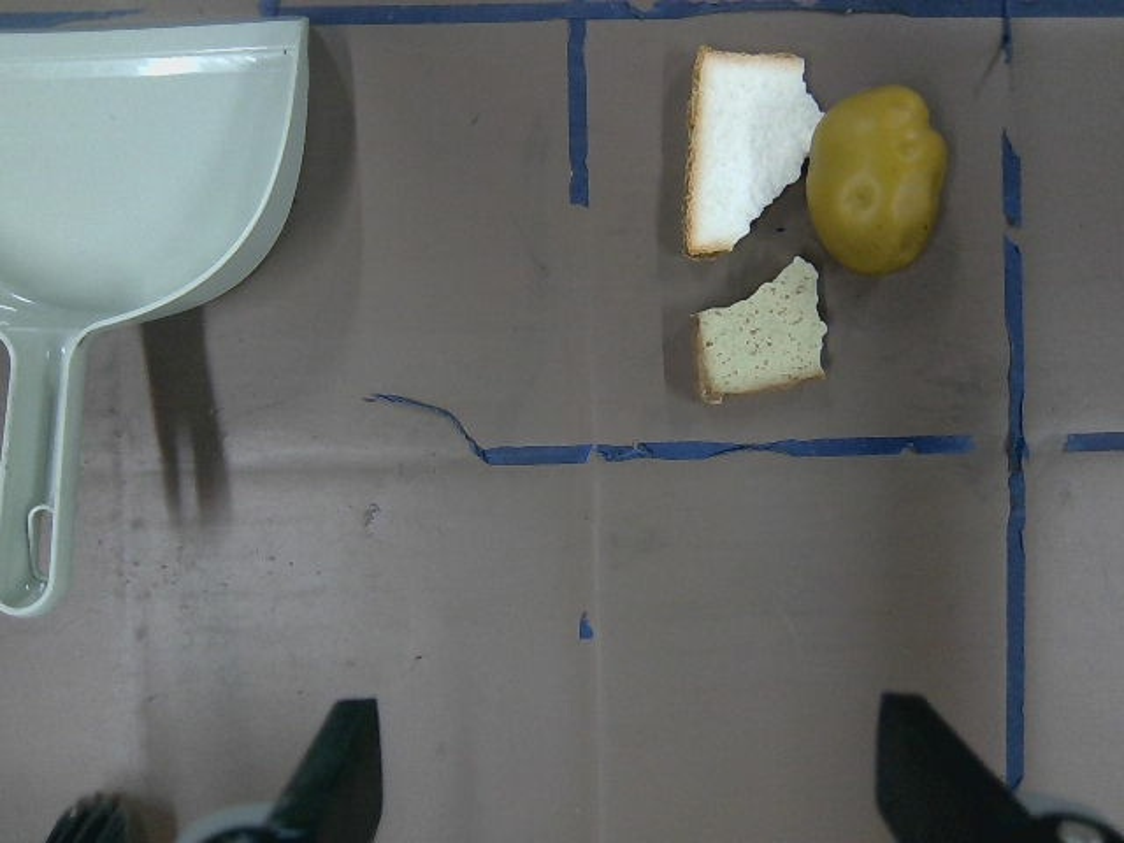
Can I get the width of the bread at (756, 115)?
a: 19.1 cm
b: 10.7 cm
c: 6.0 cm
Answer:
c
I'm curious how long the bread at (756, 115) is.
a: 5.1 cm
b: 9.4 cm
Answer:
b
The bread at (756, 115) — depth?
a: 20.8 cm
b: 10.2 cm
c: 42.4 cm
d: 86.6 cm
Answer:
c
